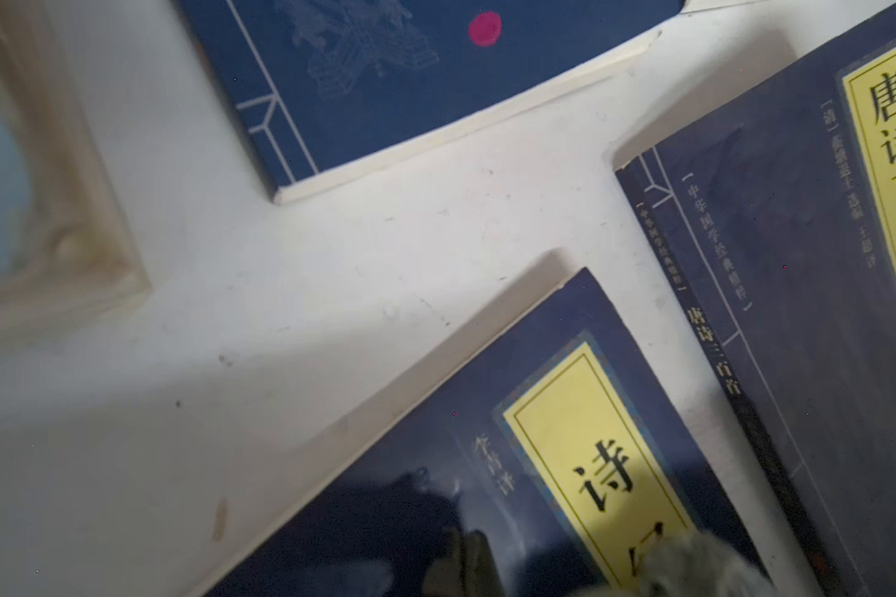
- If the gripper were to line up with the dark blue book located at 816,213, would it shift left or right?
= right
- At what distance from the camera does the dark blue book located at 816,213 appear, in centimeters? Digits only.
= 15.1
